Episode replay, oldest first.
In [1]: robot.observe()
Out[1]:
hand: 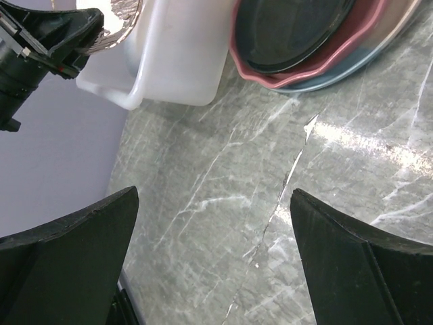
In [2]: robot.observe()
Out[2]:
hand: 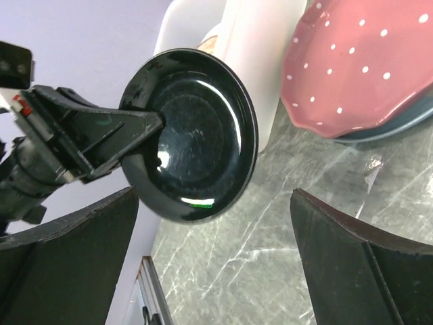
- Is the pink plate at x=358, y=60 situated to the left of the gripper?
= No
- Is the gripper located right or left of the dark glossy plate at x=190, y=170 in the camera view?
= right
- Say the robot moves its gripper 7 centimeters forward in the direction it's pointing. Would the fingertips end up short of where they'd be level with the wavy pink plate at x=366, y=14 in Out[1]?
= Yes
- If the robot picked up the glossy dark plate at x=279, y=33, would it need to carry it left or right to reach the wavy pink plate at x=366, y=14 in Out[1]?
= right
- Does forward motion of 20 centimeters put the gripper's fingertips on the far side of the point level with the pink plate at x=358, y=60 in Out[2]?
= Yes
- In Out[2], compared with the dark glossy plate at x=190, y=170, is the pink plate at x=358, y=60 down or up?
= up
